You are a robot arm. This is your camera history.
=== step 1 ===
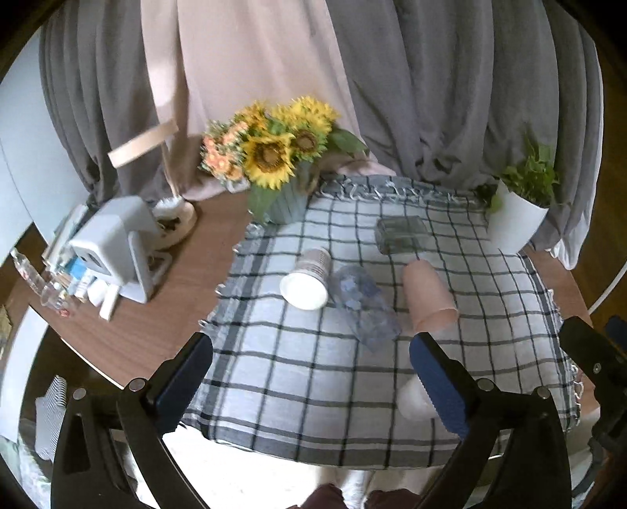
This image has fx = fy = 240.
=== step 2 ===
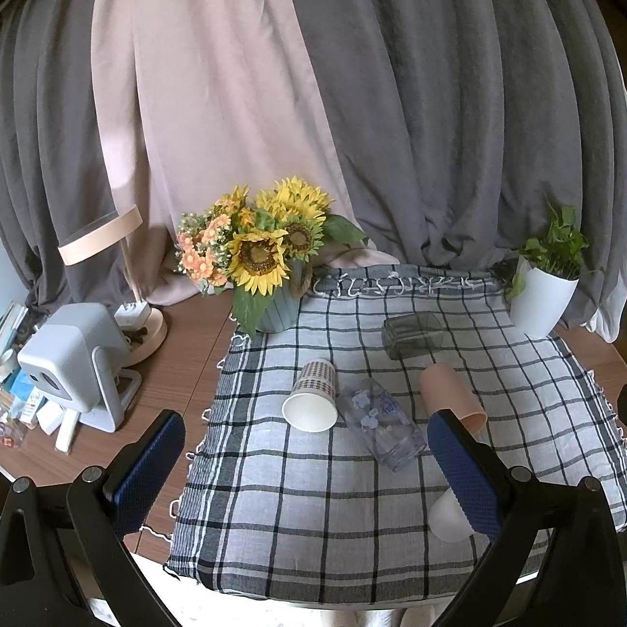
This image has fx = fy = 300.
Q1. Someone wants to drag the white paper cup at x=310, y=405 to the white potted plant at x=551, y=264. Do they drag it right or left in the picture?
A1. right

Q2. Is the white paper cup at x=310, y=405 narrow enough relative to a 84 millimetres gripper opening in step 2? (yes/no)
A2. yes

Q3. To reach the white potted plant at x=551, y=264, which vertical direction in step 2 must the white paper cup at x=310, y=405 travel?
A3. up

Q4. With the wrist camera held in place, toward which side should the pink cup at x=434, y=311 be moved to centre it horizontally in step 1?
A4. left

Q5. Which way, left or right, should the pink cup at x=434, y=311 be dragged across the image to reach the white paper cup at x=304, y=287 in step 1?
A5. left

